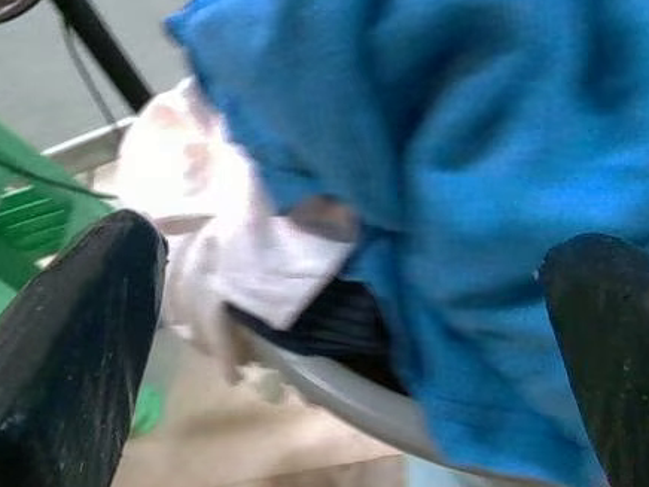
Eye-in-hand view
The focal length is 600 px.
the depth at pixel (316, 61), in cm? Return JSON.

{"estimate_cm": 12.9}

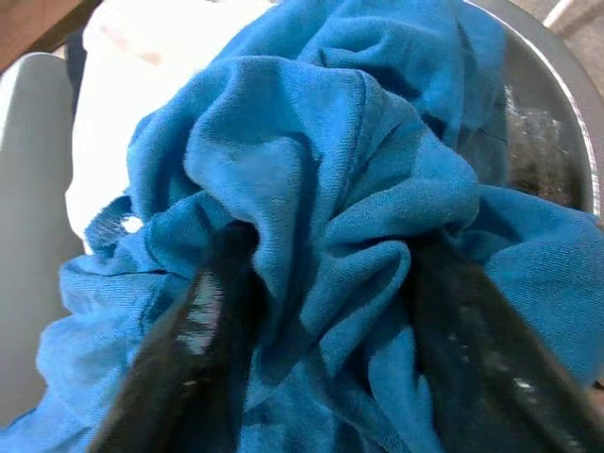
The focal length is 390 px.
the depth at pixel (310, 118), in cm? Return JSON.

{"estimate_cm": 9.0}

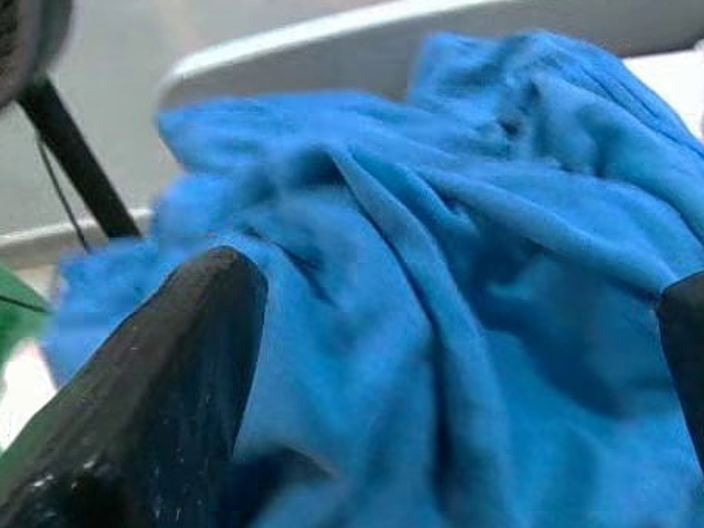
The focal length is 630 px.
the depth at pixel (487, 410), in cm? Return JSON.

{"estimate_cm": 13.0}

